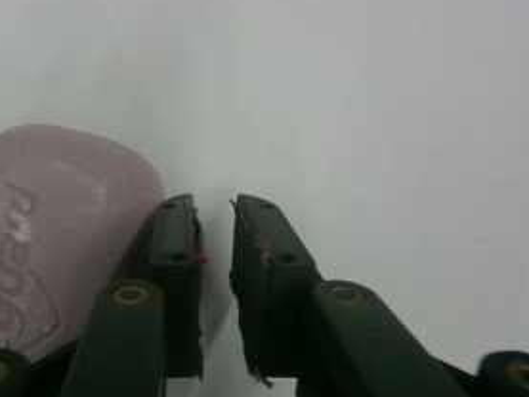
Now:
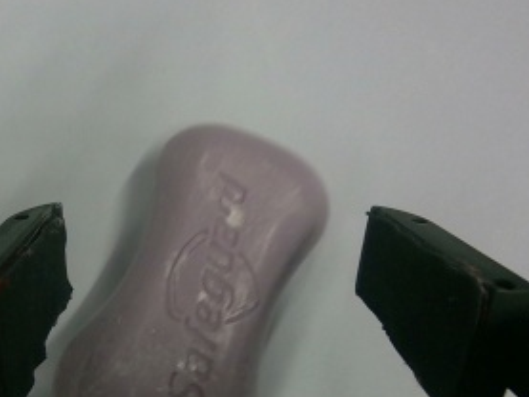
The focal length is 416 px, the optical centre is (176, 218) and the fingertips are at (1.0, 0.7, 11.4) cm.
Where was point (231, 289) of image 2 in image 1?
[21, 312]
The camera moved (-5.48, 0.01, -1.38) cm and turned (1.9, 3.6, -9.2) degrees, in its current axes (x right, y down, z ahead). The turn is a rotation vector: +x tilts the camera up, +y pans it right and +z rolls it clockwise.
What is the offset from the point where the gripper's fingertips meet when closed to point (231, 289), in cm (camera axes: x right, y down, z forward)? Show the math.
In image 1: (21, 312)
Lens distortion: small
With the camera's turn undone = (21, 312) rotated by (-1.9, -3.6, 9.2) degrees = (-25, 300)
Shift in x = -25 - 231 = -256 px
Pixels from centre = -25 - 176 = -201 px
Depth = (focal length * move right - pixels from centre * move ahead) / shift = (416 * (-5.48) - (-201) * (-1.38)) / (-256) = (-2279.68 - 277.38) / (-256) = -2557.06 / (-256) = 10.0 cm
Right of the camera = (x - centre x) * depth / focal length = (231 - 176) * 10.0 / 416 = 1.3 cm
Down from the camera = (y - centre y) * depth / focal length = (289 - 218) * 10.0 / 416 = 1.7 cm
From the fingertips = (right, down, depth) - fingertips = (1.3, 1.7, 10.0) - (1.0, 0.7, 11.4) = (0.3, 1.0, -1.4) cm
Between the fingers? yes
